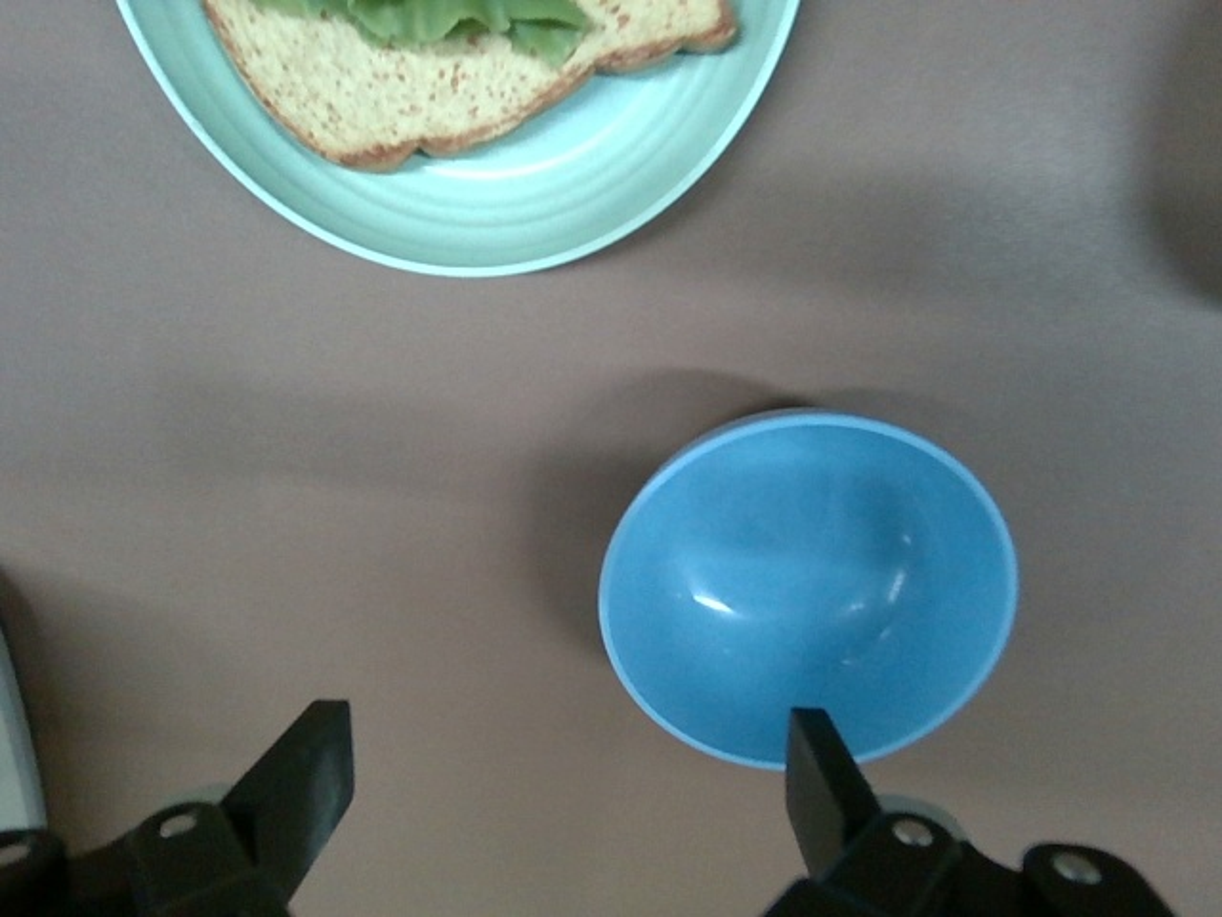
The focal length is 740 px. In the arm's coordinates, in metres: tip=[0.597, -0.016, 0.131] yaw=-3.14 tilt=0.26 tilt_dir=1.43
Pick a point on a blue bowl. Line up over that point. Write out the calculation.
Blue bowl: at (812, 558)
Spot straight below the gripper: (603, 507)
Offset right in the image ≈ 0.082 m
Offset up in the image ≈ -0.018 m
Image right, in the arm's axes = (cos(yaw), sin(yaw)) = (cos(-3.14), sin(-3.14)) = (-1.000, -0.002)
Image up, in the arm's axes = (-sin(yaw), cos(yaw)) = (0.002, -1.000)
Move = offset right * image right + offset up * image up = 0.082 * (-1.000, -0.002) + (-0.018) * (0.002, -1.000) = (-0.082, 0.018) m
New position = tip + move = (0.597, -0.016) + (-0.082, 0.018) = (0.515, 0.002) m
Length of the move = sqrt((-0.082)^2 + 0.018^2) = 0.084 m
Lined up already (within 0.02 m)? 0.084 >= 0.02, so no
